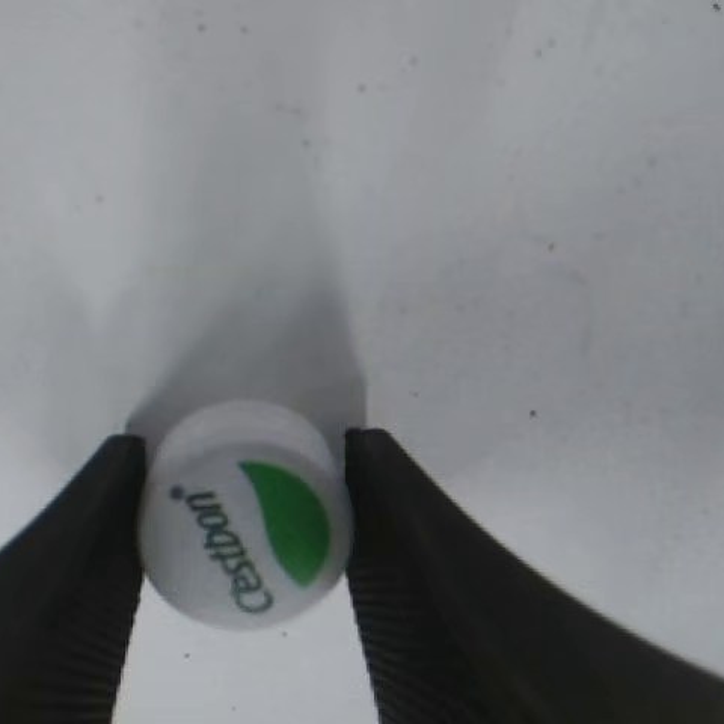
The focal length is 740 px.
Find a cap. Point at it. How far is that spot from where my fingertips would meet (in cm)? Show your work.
Where the fingertips would meet: at (248, 489), depth ≈ 12.1 cm
Cap: at (245, 512), depth ≈ 10.4 cm
Forward = object depth - fingertip depth = 10.4 - 12.1 = -1.7 cm
Right of the fingertips ≈ 0.0 cm
Down from the fingertips ≈ 0.0 cm
Distance = √(forward² + right² + down²) = √((-1.7)² + 0.0² + 0.0²) = 1.7 cm
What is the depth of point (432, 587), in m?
0.077
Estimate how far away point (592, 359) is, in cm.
11.2
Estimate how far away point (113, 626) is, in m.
0.098
